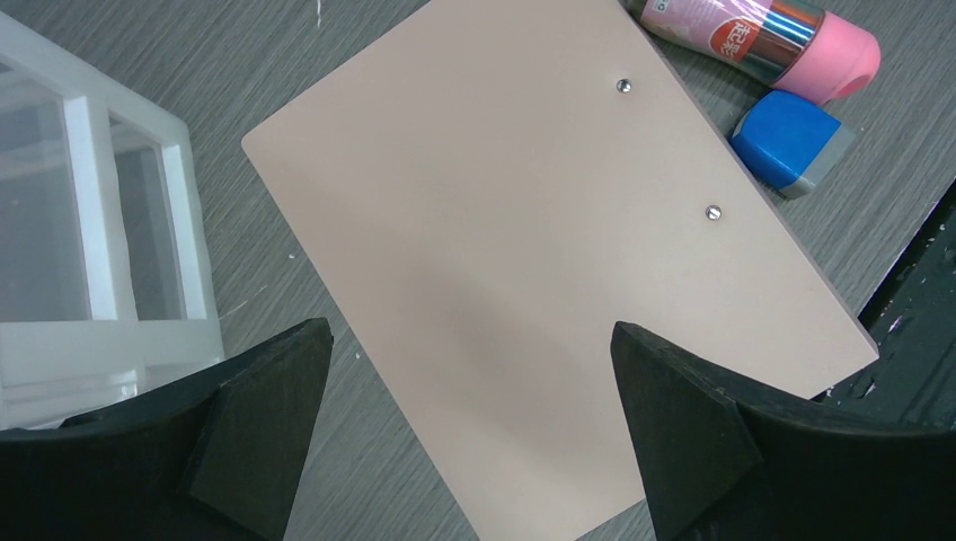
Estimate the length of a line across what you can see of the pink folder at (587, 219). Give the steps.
Actual size: about 23.5 cm
Edge pixels: (368, 354), (720, 139)
Size in pixels = sqrt((720 - 368)^2 + (354 - 139)^2) = 412 px
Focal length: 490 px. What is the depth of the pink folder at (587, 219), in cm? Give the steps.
Depth = focal length * actual size / size in pixels = 490 * 23.5 / 412 = 27.9 cm
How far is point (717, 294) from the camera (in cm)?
27.0
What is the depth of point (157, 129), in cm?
28.1
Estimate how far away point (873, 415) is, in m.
0.269
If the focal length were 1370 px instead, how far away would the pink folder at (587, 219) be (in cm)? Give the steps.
Depth = focal length * actual size / size in pixels = 1370 * 23.5 / 412 = 78.1 cm
